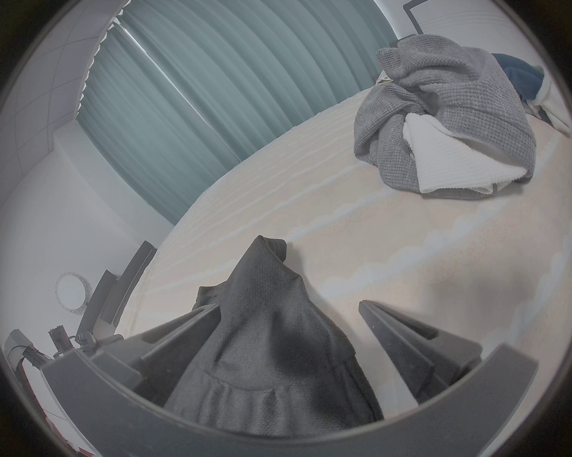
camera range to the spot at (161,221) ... 193.8 centimetres
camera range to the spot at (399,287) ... 8.1 centimetres
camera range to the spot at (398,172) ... 11.9 centimetres
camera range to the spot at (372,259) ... 10.5 centimetres
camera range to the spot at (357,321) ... 8.3 centimetres
